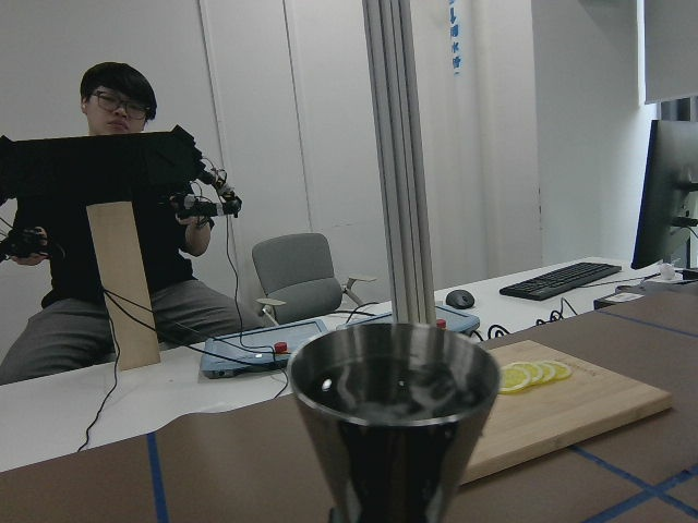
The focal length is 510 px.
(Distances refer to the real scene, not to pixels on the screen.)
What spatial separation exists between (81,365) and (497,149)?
2.179 m

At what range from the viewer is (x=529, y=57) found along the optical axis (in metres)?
2.405

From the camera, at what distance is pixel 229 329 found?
1.457 metres

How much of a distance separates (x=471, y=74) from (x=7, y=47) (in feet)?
7.079

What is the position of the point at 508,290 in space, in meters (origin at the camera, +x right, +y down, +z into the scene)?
(0.471, 0.077, 1.503)

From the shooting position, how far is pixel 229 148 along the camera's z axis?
2.505 m

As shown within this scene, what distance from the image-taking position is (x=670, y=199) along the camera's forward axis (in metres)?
1.163

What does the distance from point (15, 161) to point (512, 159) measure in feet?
7.220

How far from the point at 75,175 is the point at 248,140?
149.0 cm

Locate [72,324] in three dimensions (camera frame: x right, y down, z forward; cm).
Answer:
(-75.3, 16.3, 137.6)

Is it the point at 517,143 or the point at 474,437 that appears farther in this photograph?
the point at 517,143

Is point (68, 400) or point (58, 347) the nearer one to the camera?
point (68, 400)

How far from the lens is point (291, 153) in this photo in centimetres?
264.3

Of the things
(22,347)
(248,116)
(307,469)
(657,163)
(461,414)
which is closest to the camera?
(461,414)

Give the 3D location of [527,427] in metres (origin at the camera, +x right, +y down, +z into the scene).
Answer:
(0.191, 0.175, 0.544)

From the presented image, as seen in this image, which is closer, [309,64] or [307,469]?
[307,469]

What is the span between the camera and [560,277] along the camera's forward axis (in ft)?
5.167

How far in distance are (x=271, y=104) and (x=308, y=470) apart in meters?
2.301

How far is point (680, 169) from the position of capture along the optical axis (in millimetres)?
1174

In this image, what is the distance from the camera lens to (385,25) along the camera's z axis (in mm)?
692

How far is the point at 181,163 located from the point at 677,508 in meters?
1.113

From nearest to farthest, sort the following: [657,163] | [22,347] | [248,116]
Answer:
1. [657,163]
2. [22,347]
3. [248,116]

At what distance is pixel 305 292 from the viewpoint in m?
2.482
